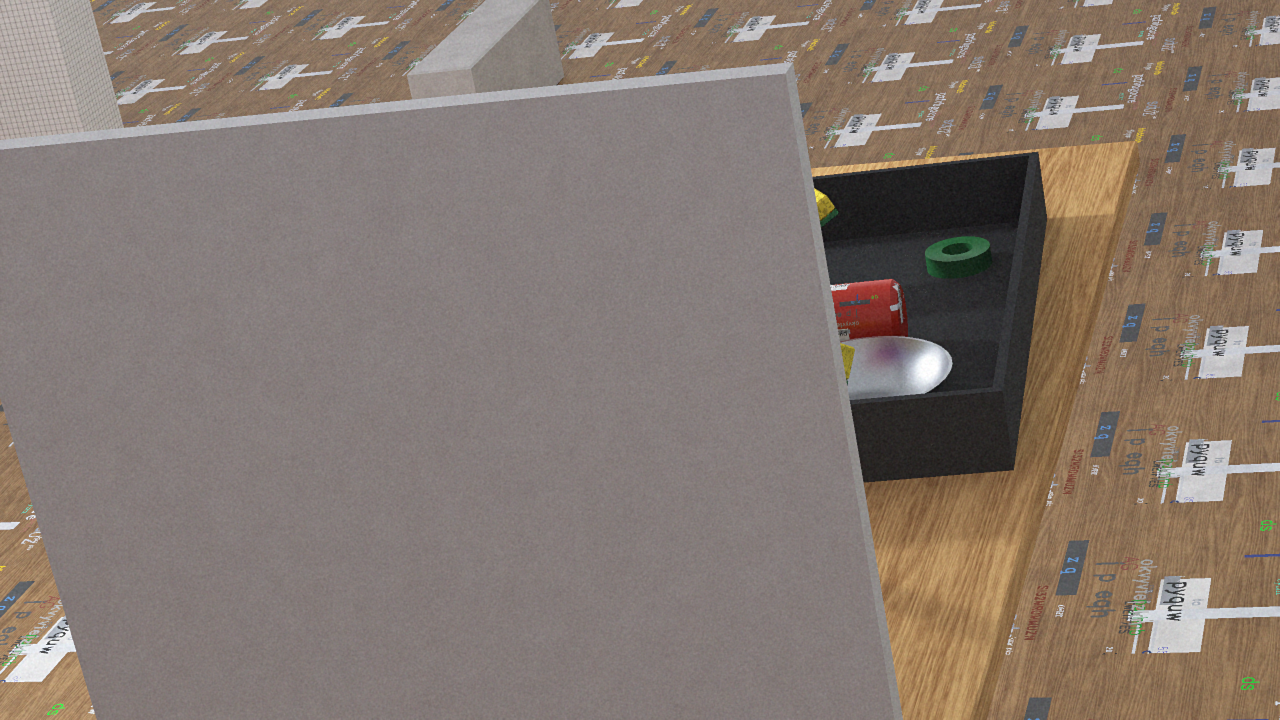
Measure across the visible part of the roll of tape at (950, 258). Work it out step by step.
Actual span ≈ 6.5 cm
Opposite edges: (926, 262), (990, 252)
Span in pixels = √((990 − 926)² + (262 − 252)²) = 65 px
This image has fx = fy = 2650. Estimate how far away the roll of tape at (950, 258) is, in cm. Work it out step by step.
Distance = focal length × actual span / span in pixels = 2650 × 6.5 / 65 = 265.0 cm
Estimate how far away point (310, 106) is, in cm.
618.7
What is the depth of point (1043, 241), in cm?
273.2
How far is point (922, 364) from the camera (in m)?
2.442
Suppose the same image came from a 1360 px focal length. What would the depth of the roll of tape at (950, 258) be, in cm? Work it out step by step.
Distance = focal length × actual span / span in pixels = 1360 × 6.5 / 65 = 136.0 cm
